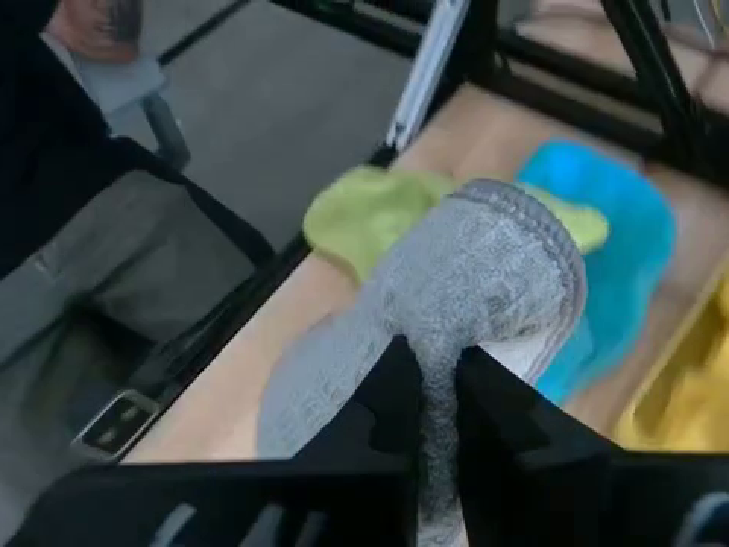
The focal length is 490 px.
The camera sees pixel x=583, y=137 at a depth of 44.1 centimeters.
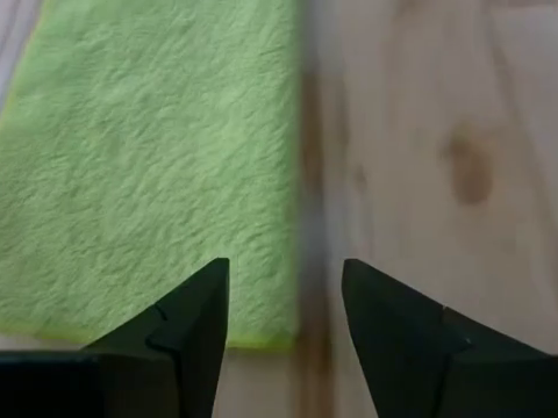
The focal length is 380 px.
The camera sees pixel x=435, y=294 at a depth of 15.7 centimeters.
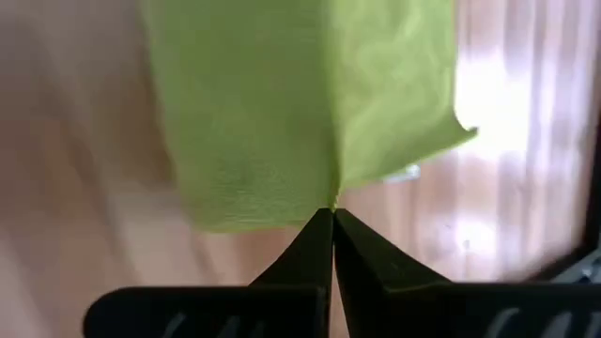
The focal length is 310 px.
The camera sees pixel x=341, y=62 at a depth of 18.9 centimeters.
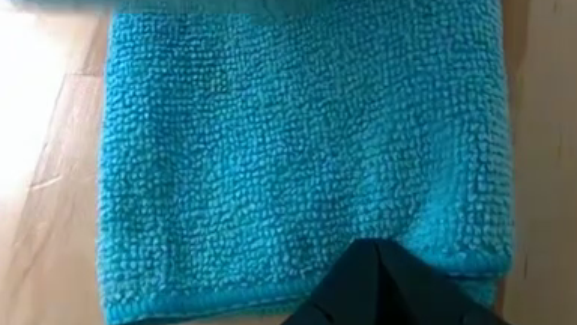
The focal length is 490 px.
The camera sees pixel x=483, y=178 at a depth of 10.0 centimeters.
